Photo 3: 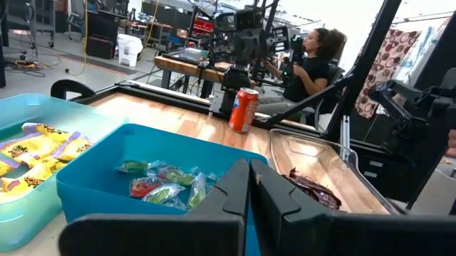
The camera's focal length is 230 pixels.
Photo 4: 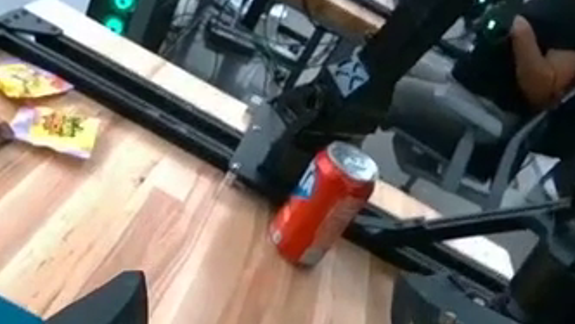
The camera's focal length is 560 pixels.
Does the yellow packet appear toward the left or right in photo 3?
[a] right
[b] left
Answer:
b
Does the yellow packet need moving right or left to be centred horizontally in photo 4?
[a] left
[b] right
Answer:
b
